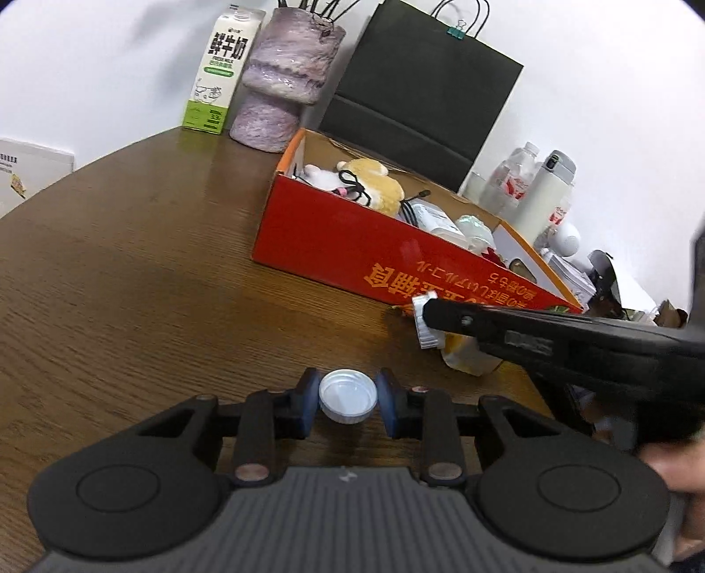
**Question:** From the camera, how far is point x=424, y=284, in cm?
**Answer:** 25.1 cm

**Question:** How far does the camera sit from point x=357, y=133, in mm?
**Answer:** 466 mm

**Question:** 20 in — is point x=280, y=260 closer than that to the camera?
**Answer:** yes

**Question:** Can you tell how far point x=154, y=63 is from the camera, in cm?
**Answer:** 44.6 cm

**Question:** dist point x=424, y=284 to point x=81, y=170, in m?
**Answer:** 0.353 m

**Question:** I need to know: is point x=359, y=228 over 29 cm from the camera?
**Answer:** no

